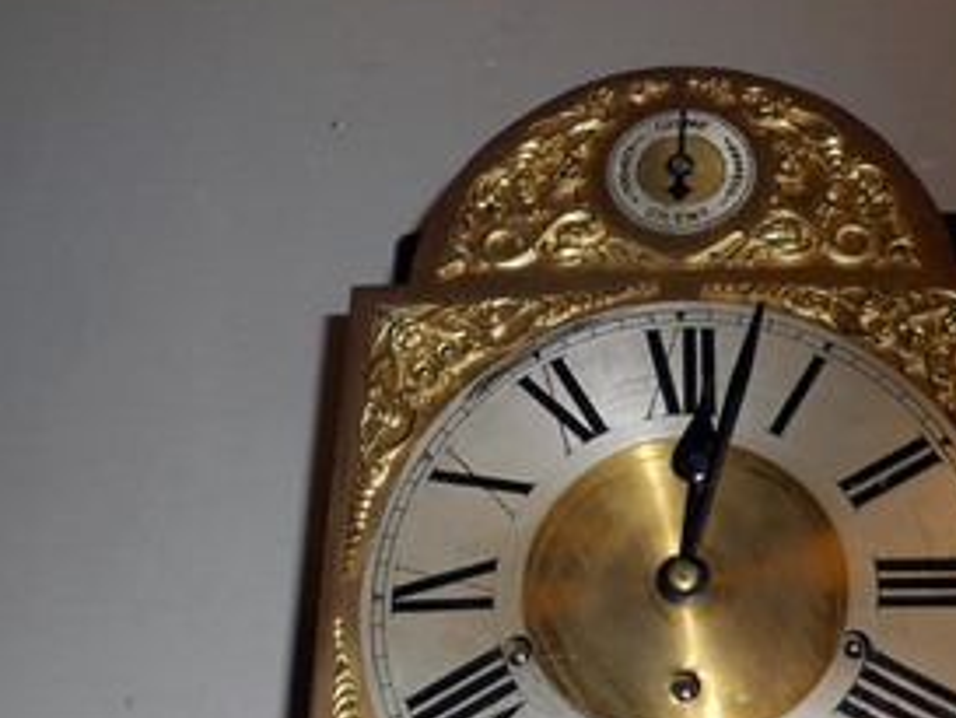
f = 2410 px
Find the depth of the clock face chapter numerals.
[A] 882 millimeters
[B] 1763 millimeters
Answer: [A] 882 millimeters
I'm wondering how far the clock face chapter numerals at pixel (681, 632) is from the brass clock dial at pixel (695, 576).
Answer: 21 millimeters
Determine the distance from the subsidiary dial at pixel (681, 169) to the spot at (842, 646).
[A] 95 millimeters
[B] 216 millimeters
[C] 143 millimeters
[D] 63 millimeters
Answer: [B] 216 millimeters
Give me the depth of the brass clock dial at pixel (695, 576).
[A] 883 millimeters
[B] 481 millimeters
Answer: [A] 883 millimeters
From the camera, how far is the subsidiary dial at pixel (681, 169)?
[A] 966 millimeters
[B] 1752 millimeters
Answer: [A] 966 millimeters
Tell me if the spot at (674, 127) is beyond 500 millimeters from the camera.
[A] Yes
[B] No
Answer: [A] Yes
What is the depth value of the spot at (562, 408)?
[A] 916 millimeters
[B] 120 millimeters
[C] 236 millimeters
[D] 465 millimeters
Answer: [A] 916 millimeters
